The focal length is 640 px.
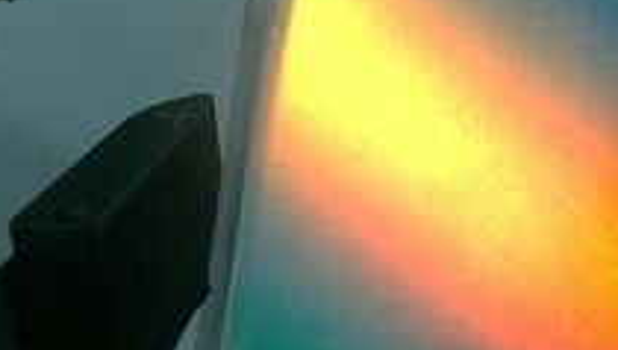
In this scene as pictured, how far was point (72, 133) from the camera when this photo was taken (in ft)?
0.96

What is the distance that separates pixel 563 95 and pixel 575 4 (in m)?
0.01

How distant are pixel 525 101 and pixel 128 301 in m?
0.06

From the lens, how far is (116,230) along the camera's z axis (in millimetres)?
74

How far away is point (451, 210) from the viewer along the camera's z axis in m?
0.09

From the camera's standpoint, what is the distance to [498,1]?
0.09 m

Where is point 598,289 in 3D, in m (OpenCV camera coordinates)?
(0.038, 0.015, 0.079)

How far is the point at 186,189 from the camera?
8.8 centimetres

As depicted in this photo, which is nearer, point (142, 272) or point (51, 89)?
point (142, 272)

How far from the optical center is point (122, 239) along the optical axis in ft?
0.24

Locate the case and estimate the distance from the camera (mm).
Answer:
[460, 177], 86 mm

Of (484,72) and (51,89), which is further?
(51,89)

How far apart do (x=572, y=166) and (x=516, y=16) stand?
2.4 cm

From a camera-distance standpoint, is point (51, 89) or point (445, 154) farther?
point (51, 89)

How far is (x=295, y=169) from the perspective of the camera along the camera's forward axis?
9.1 cm

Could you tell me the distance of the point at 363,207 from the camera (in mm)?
87

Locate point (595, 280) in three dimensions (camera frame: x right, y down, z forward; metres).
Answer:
(0.037, 0.014, 0.079)
